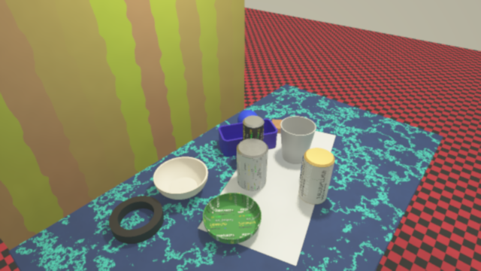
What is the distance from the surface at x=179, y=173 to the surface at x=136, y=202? 5.2 in.
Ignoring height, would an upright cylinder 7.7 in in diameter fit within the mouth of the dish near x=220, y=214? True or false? False.
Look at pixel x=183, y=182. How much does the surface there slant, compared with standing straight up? 90 deg.
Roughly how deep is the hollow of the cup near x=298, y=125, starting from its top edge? 4.0 in.
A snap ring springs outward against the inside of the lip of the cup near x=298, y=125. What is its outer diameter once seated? 3.5 in.
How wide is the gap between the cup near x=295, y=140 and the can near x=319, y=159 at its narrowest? 2.8 in.
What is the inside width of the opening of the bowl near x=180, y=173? 4.8 in.
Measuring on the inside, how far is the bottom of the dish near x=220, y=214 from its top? 1.1 in.
